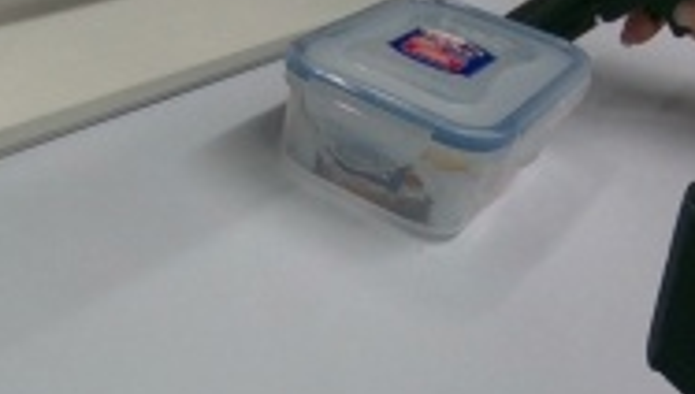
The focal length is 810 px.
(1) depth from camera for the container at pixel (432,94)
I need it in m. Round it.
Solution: 0.30 m
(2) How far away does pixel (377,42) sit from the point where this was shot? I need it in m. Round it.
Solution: 0.33 m
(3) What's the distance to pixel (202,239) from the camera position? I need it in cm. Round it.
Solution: 29 cm
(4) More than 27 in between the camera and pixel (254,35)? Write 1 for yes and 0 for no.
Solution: 0
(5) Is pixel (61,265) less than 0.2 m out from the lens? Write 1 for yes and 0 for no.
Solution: 0
